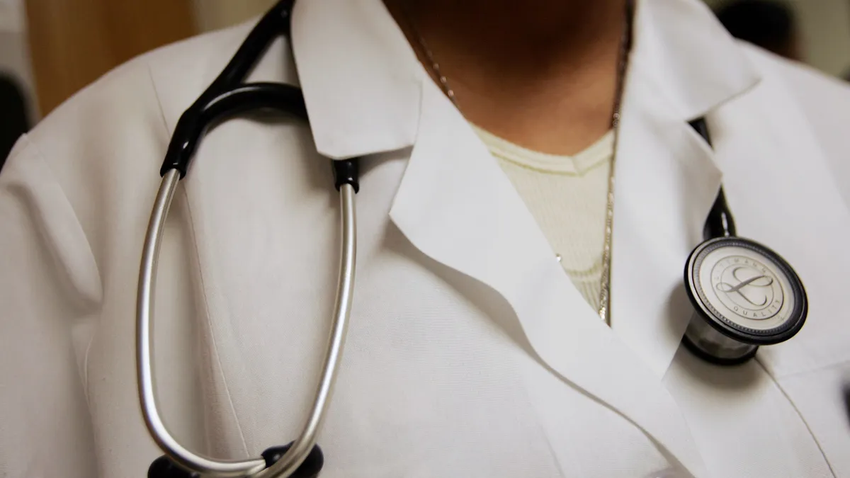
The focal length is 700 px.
gripper opening for the stethoscope chest piece at <739, 299> (centimetres) ... 4.4
the stethoscope chest piece at <739, 299> distance from lens (centimetres) ... 24.9
